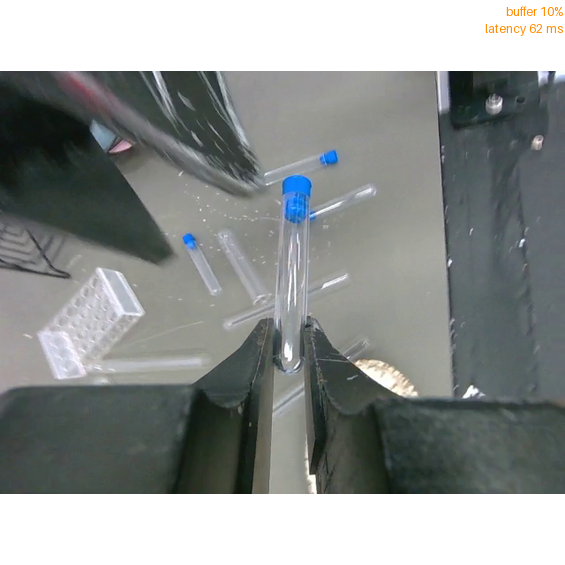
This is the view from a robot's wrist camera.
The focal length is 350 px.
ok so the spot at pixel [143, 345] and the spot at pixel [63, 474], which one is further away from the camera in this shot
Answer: the spot at pixel [143, 345]
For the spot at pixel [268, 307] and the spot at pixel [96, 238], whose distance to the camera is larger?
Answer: the spot at pixel [268, 307]
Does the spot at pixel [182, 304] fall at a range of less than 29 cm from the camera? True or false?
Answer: false
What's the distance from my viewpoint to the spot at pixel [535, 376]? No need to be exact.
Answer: 27 cm
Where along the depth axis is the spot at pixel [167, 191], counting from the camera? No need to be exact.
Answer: 46 cm
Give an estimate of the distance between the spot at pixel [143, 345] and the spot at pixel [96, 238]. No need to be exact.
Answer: 29 cm
